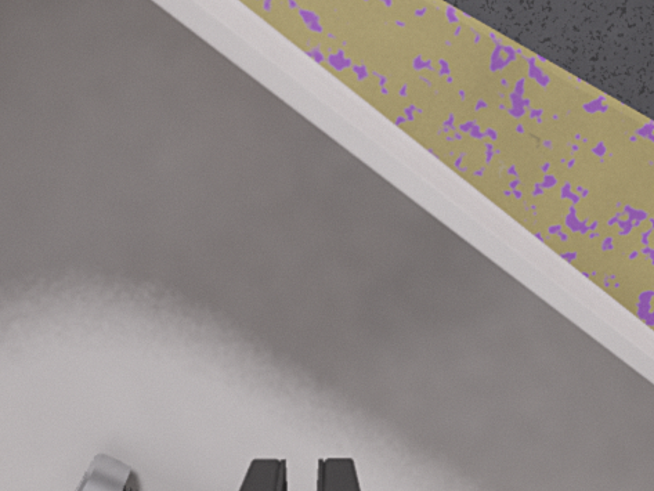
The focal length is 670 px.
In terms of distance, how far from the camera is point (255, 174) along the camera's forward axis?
151mm

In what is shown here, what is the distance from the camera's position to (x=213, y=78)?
0.144m

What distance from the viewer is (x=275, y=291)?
160 mm

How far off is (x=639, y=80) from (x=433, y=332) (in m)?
0.964

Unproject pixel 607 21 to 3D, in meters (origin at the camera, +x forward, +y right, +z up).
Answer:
(0.958, 0.399, 0.318)

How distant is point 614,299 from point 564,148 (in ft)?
0.137

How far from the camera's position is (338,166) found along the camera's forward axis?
151 mm

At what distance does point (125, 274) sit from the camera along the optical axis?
158mm

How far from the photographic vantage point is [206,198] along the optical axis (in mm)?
153

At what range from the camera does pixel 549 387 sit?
6.68 inches

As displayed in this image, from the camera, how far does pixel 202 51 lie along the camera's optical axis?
143 millimetres

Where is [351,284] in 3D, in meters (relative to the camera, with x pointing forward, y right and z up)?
(0.160, 0.006, -0.009)

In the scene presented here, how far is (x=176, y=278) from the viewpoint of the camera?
0.520 ft

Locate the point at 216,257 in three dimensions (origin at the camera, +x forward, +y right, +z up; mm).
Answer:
(157, -26, -3)

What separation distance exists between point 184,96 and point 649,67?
39.30 inches
